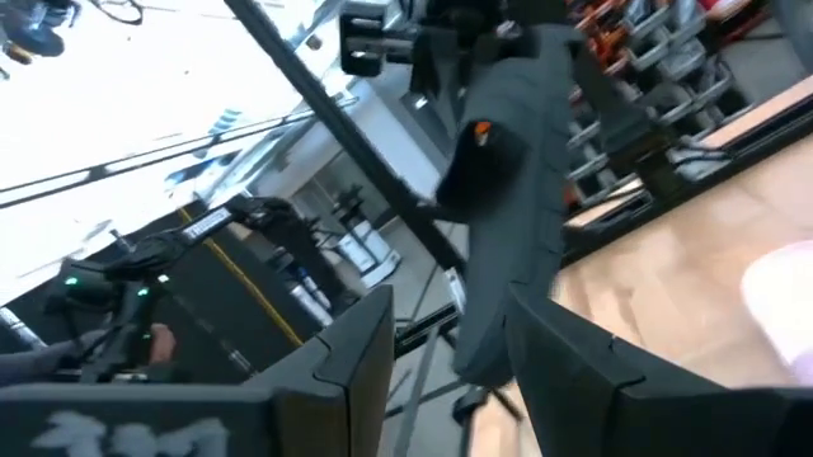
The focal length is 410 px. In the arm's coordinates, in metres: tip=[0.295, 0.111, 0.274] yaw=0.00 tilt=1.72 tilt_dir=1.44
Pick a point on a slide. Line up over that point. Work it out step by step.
Slide: pixel (510, 165)
Going straight down, the gripper lands: below the image
Offset right in the image: about 0.057 m
Offset up in the image: about 0.122 m
Image right, in the arm's axes = (cos(yaw), sin(yaw)) = (cos(0.00), sin(0.00)) = (1.000, 0.000)
Image up, in the arm's axes = (-sin(yaw), cos(yaw)) = (0.000, 1.000)
Move = offset right * image right + offset up * image up = 0.057 * (1.000, 0.000) + 0.122 * (0.000, 1.000) = (0.057, 0.122) m
Target = tip + move = (0.295, 0.111) + (0.057, 0.122) = (0.352, 0.233) m
Length of the move = sqrt(0.057^2 + 0.122^2) = 0.135 m
Lined up before moving (within 0.02 m)? 0.135 >= 0.02, so no
